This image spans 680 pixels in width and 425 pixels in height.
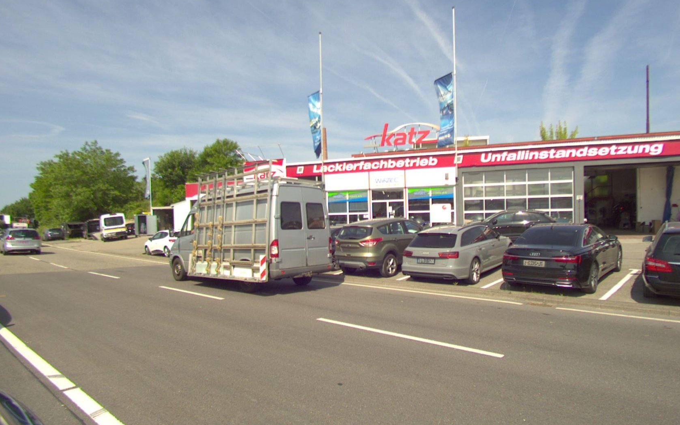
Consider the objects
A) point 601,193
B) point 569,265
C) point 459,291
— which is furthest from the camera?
point 601,193

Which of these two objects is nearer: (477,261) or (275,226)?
(275,226)

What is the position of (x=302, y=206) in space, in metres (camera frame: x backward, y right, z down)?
(-8.40, -0.77, -0.12)

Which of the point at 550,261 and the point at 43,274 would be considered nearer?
the point at 550,261

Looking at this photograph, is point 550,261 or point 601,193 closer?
point 550,261

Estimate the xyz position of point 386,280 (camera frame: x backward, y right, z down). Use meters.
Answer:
(-11.02, 1.27, 1.80)

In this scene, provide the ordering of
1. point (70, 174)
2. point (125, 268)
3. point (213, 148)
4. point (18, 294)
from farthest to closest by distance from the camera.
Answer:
point (70, 174) → point (213, 148) → point (125, 268) → point (18, 294)

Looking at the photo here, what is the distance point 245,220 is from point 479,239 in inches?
244

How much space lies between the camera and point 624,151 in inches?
735

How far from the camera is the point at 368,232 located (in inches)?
470

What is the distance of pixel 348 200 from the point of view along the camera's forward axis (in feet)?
31.0

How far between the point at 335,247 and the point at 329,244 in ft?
0.53

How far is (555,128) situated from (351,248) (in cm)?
3691

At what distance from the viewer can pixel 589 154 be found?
754 inches

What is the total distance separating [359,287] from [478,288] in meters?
2.94

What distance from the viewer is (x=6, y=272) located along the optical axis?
1570 cm

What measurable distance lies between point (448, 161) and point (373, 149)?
854cm

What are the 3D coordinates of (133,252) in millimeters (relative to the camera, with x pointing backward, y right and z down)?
(-26554, -13318, 2529)

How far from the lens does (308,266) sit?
27.2 ft

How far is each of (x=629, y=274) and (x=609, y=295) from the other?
2495 mm

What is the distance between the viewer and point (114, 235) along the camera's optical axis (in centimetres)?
3850

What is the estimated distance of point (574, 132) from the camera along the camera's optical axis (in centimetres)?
3817

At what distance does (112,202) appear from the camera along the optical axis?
2307 inches
